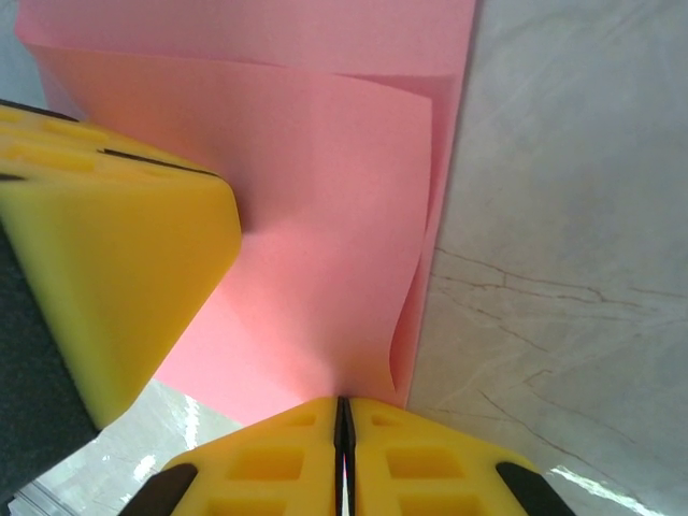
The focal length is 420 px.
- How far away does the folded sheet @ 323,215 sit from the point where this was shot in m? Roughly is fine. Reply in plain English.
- It's about 0.08 m away.
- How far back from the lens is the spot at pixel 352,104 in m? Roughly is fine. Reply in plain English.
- Close to 0.06 m.
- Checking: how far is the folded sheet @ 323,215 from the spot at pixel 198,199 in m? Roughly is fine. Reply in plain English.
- Around 0.02 m.
